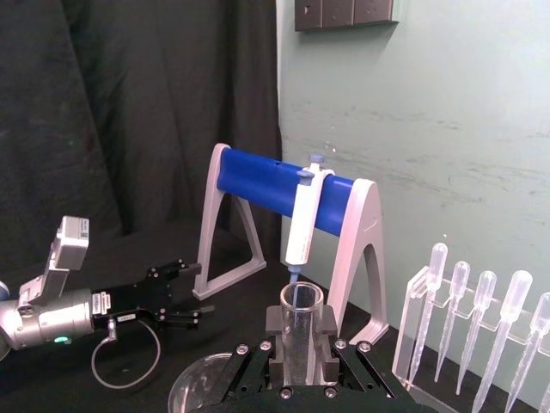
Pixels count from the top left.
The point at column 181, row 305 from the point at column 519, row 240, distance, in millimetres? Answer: roughly 655 mm
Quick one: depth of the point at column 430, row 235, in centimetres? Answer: Estimated at 78.6 cm.
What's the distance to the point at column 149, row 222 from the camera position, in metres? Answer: Depth: 0.911 m.
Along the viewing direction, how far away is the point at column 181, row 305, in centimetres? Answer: Depth: 61.4 cm.
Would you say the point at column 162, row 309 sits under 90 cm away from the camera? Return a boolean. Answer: True
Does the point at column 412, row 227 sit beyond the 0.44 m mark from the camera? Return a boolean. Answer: True
